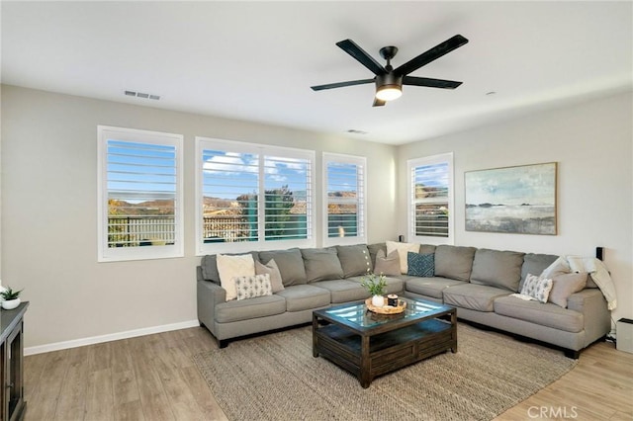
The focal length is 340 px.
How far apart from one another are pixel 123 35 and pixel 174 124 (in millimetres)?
1891

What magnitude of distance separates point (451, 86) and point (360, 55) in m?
0.89

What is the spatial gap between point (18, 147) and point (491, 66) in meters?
4.70

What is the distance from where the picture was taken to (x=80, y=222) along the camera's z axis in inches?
150

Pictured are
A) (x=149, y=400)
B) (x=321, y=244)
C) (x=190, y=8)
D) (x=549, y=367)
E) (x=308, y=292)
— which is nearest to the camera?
(x=190, y=8)

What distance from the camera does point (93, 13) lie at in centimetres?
226

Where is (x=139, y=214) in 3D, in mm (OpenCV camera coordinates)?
(-2125, 54, 4125)

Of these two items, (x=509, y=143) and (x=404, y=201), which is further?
(x=404, y=201)

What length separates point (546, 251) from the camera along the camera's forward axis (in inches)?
175

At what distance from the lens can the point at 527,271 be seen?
425 centimetres

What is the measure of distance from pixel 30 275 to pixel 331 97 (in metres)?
3.74

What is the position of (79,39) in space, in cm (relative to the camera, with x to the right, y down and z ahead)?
(-178, -129, 258)

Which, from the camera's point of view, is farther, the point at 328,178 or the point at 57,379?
the point at 328,178

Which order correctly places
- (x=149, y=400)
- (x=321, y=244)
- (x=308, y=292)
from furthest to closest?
(x=321, y=244) > (x=308, y=292) > (x=149, y=400)

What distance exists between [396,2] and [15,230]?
412 cm

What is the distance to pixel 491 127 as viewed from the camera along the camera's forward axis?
5.07m

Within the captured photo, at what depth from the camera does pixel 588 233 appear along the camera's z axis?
4.07 metres

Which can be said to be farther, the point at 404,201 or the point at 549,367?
the point at 404,201

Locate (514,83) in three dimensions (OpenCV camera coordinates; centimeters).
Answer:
(201, -129, 347)

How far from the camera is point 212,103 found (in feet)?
13.4

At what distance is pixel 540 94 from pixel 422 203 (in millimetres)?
2652

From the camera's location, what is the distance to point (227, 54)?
2850 mm

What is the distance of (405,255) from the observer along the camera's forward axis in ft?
18.2
